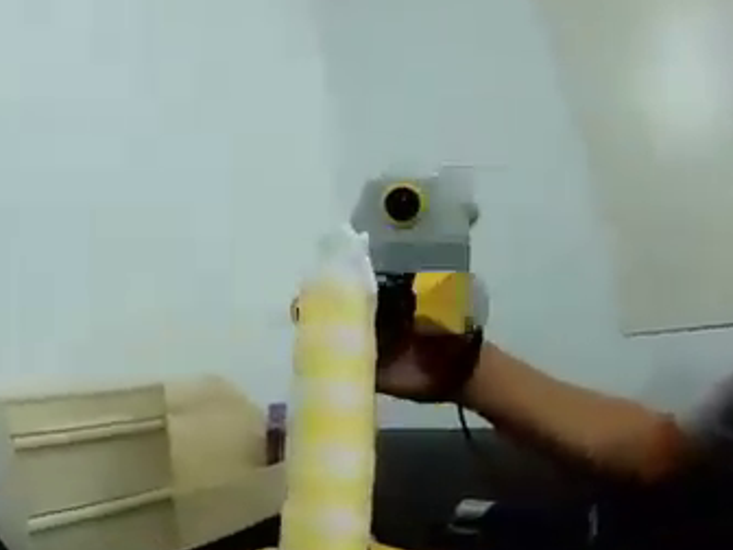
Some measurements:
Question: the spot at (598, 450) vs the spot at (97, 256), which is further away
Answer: The spot at (97, 256).

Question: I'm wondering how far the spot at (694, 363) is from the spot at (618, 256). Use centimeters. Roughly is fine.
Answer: Roughly 22 cm.

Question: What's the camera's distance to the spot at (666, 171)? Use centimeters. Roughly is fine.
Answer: Roughly 67 cm.

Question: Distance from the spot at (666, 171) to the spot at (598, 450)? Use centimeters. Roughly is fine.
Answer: Roughly 59 cm.

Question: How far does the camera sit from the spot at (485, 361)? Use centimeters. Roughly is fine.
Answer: Roughly 32 cm.

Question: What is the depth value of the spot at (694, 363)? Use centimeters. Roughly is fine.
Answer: Roughly 62 cm.

